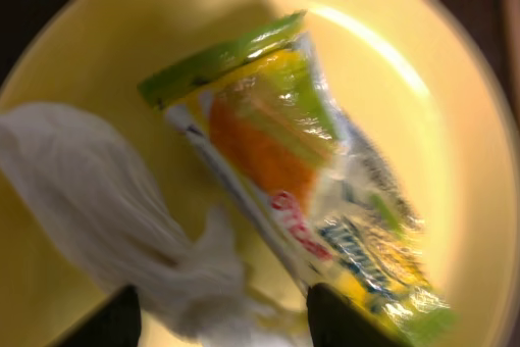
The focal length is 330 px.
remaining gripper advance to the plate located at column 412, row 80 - 5.9cm
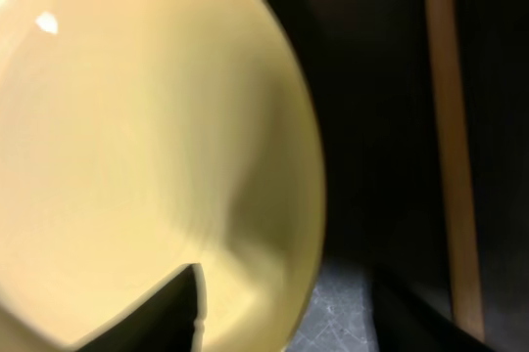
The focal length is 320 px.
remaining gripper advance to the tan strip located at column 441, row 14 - 3.0cm
